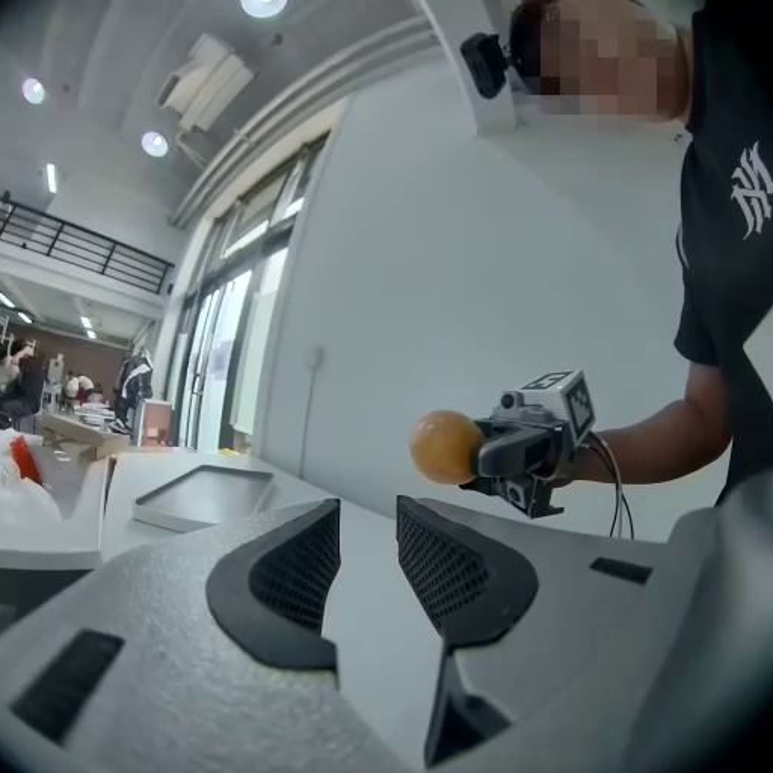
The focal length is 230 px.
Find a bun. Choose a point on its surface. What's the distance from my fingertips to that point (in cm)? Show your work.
Where the fingertips would meet: pixel (376, 490), depth ≈ 11.0 cm
Bun: pixel (444, 447), depth ≈ 17.3 cm
Ahead = object depth − fingertip depth = 17.3 − 11.0 = 6.3 cm
Right of the fingertips ≈ 5.9 cm
Down from the fingertips ≈ -0.4 cm
Total distance = √(ahead² + right² + down²) = √(6.3² + 5.9² + (-0.4)²) = 8.6 cm
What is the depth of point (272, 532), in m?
0.070
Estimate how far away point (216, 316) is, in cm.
246.3
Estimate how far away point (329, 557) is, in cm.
8.6
